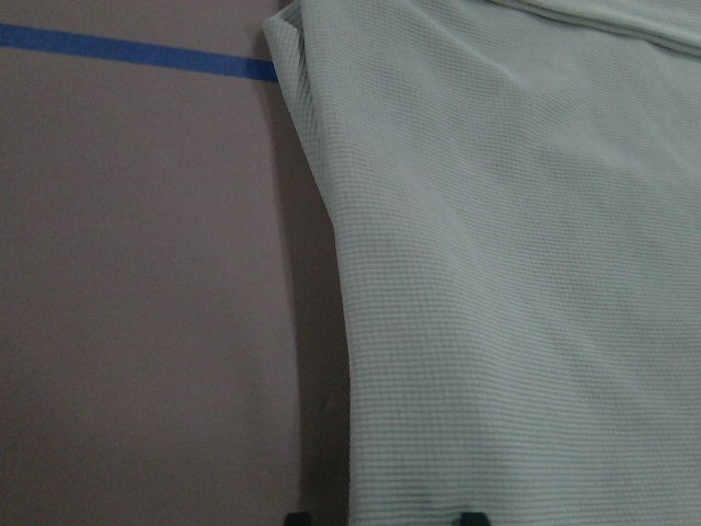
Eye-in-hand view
Query: I need to know which of the surface at x=646, y=111 and the surface at x=455, y=271 is farther from the camera.
Result: the surface at x=646, y=111
Query: Is the surface at x=106, y=114 nearer to the point the photo was taken from than the surface at x=228, y=510? Reply YES or NO.
Result: NO
Query: Does the surface at x=211, y=76 sit beyond the 0.3 m mark from the camera? Reply YES or NO.
Result: NO
Query: Please identify which of the surface at x=641, y=155 and the surface at x=406, y=240 is nearest the camera.
Result: the surface at x=406, y=240
Query: Estimate the true distance between the surface at x=406, y=240 and the surface at x=646, y=111.
Result: about 0.166 m
